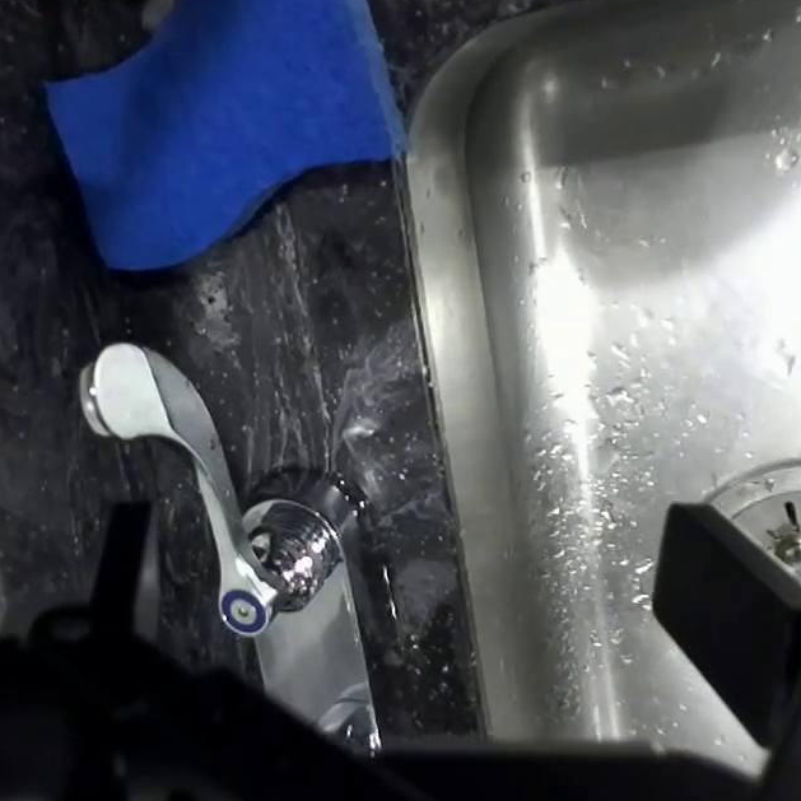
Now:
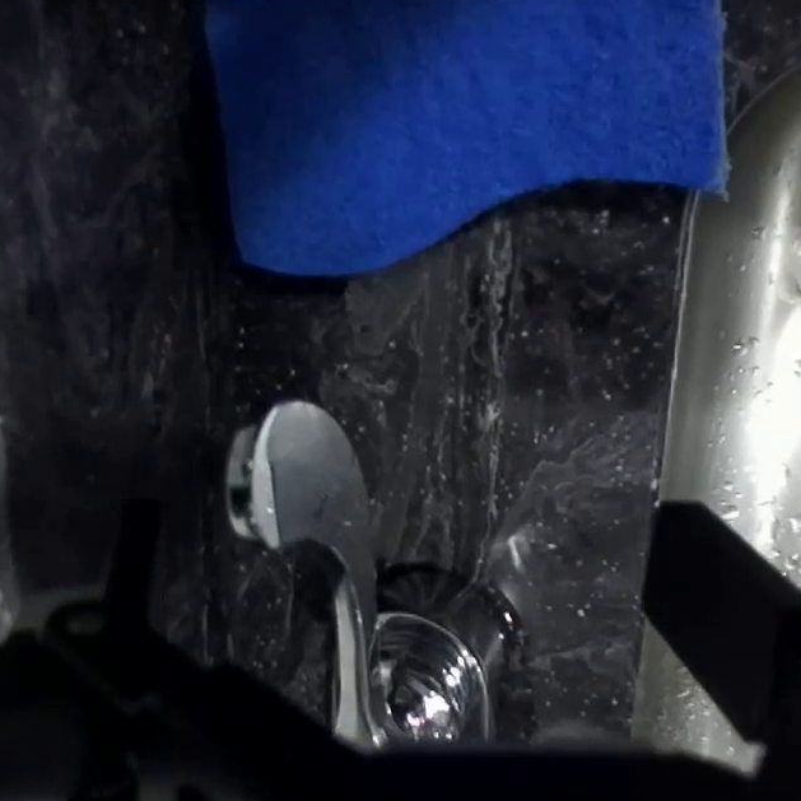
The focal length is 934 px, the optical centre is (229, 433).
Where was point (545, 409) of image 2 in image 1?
[341, 332]
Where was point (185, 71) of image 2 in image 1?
[41, 142]
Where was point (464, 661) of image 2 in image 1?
[325, 528]
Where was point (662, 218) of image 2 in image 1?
[381, 182]
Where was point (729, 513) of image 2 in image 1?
[560, 400]
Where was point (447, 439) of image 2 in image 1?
[283, 369]
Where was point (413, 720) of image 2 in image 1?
[286, 574]
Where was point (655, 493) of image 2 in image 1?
[427, 377]
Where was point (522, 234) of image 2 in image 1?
[296, 211]
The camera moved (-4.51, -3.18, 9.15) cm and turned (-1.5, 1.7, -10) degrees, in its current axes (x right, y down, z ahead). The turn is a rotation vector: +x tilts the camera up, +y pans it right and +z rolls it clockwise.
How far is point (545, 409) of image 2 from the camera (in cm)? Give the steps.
In image 1: (341, 332)
Lens distortion: small
With the camera's turn undone = (341, 332) rotated by (1.5, -1.7, 10) degrees = (331, 326)
Shift in x = 331 - 545 = -214 px
Pixels from centre = 331 - 229 = 102 px
Depth = (focal length * move right - pixels from centre * move ahead) / shift = (934 * (-4.51) - 102 * 9.15) / (-214) = (-4212.34 - 933.3) / (-214) = -5145.64 / (-214) = 24.0 cm
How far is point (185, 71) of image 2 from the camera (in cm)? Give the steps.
In image 1: (41, 142)
Lens distortion: small
With the camera's turn undone = (41, 142) rotated by (1.5, -1.7, 10) degrees = (67, 82)
Shift in x = 67 - 185 = -118 px
Pixels from centre = 67 - 229 = -162 px
Depth = (focal length * move right - pixels from centre * move ahead) / shift = (934 * (-4.51) - (-162) * 9.15) / (-118) = (-4212.34 - (-1482.3)) / (-118) = -2730.04 / (-118) = 23.1 cm
